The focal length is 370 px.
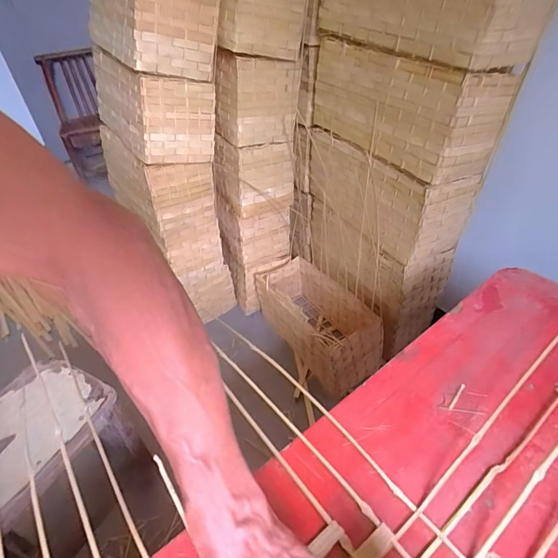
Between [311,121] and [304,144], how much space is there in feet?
0.253

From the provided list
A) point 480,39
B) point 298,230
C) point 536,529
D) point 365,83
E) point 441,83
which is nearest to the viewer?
point 536,529

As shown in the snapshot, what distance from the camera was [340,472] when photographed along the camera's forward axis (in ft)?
1.465

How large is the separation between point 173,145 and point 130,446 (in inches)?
27.37

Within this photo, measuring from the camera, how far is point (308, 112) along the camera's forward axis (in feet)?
3.370

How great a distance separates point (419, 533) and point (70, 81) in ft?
9.387

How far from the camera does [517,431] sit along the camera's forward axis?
466 mm

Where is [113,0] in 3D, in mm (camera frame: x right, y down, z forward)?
(-399, -672, 901)

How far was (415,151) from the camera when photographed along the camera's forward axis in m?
0.764

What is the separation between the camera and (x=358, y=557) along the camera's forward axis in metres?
0.383

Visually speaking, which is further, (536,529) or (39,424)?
(39,424)

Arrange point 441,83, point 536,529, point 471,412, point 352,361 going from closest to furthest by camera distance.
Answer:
1. point 536,529
2. point 471,412
3. point 441,83
4. point 352,361

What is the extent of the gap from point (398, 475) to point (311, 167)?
869 millimetres

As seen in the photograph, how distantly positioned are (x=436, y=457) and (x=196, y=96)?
88.8cm

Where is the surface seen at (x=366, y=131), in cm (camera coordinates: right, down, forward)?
(20.2, -34.1, 86.4)

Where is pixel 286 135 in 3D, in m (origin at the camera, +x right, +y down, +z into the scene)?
(0.020, -0.391, 1.016)

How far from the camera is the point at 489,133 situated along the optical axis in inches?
29.91

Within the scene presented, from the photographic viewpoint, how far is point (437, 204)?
80.9 centimetres

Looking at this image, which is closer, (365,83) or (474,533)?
(474,533)

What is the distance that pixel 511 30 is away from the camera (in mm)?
600

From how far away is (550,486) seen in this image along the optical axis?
16.26 inches

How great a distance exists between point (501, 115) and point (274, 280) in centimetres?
78.9

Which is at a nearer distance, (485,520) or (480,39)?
(485,520)
